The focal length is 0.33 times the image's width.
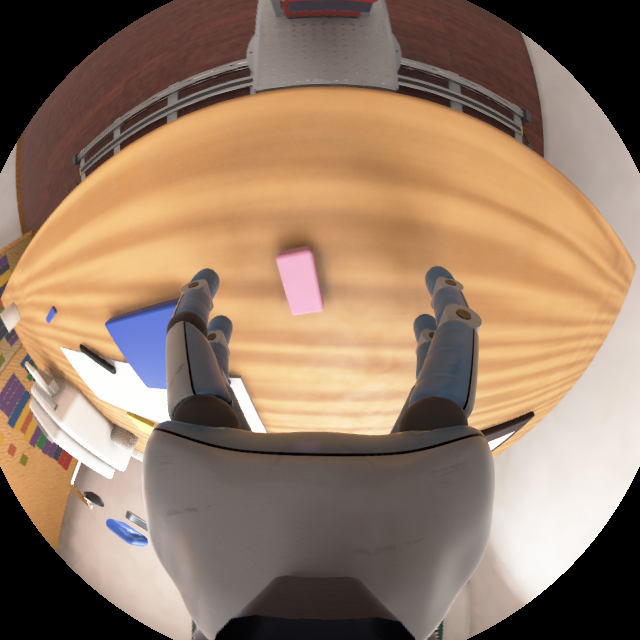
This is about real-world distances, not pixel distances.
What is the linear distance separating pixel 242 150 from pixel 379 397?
295 mm

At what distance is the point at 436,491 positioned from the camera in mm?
22

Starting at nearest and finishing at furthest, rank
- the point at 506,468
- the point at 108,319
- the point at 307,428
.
the point at 108,319 → the point at 307,428 → the point at 506,468

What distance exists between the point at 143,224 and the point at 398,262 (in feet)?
0.734

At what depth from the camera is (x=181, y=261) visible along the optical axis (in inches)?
6.01

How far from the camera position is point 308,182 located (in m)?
0.121

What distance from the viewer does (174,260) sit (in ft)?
0.498

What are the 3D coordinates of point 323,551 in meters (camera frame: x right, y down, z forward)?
(0.000, 0.030, 0.016)

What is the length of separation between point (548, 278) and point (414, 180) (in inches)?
8.61

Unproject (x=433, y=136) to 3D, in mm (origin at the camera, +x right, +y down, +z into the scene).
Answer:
(80, -129, 94)

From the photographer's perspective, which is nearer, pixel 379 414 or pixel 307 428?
pixel 379 414

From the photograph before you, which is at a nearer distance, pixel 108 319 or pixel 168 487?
pixel 168 487

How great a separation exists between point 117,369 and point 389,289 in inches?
17.57

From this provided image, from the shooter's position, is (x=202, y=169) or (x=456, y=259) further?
(x=456, y=259)

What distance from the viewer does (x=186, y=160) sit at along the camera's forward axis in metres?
0.104

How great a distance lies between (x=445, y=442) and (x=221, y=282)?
181 millimetres

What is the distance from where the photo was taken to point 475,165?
0.328ft

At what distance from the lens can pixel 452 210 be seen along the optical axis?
0.125 meters

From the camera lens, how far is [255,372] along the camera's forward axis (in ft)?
0.756

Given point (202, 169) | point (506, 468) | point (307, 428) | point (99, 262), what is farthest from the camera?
point (506, 468)

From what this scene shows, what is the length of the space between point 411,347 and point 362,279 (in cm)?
9.6

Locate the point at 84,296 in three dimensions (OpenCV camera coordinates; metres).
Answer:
(-0.344, -0.034, 0.169)

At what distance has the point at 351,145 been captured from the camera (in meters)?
0.105
